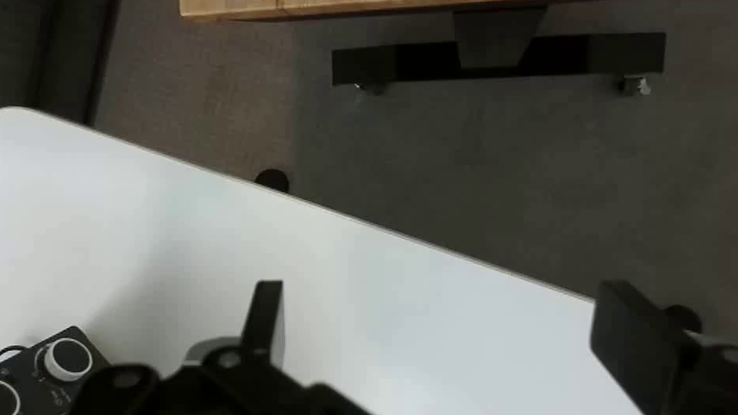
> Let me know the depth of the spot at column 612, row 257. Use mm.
1209 mm.
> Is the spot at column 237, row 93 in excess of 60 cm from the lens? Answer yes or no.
Yes.
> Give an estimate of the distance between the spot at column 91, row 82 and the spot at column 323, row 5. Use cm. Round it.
101 cm.
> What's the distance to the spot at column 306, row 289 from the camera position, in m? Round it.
0.56 m.
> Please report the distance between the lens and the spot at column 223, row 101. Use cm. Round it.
133 cm.
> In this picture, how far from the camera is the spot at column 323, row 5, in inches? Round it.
22 in.
